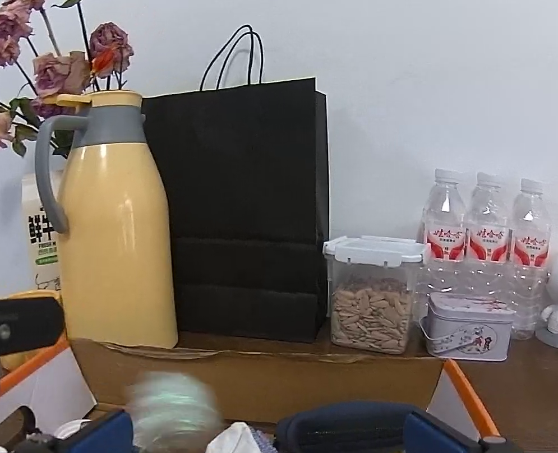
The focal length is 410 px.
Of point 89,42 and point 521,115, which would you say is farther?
point 521,115

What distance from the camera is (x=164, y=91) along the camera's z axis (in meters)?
0.65

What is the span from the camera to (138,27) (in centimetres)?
64.8

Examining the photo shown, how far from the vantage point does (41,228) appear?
0.52 metres

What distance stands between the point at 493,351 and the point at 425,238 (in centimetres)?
17.3

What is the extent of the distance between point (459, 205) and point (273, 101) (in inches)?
10.91

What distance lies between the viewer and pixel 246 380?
31.0 cm

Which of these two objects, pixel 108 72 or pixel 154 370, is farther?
pixel 108 72

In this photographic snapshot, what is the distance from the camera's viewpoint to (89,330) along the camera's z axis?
1.386ft

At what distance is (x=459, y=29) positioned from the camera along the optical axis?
0.53 metres

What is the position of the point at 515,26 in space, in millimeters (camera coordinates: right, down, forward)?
(350, -324, 508)

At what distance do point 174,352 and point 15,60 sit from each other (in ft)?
1.77

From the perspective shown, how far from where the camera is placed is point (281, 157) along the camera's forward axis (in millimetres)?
500

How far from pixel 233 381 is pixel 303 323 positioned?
207mm

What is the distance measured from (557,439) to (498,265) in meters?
0.27

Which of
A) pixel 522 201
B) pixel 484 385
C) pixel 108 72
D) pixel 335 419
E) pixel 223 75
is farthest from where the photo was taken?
pixel 223 75

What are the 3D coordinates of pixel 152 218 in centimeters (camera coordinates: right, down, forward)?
(-13.8, -1.1, 44.6)

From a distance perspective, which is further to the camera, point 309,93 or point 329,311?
point 329,311

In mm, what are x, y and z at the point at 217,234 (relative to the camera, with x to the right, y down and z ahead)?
(-79, 9, 536)

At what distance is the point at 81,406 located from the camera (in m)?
0.31

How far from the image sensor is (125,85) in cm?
66.2

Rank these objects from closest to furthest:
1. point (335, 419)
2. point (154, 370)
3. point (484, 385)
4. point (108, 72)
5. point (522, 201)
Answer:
1. point (335, 419)
2. point (154, 370)
3. point (484, 385)
4. point (108, 72)
5. point (522, 201)

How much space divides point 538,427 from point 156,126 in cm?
57.6
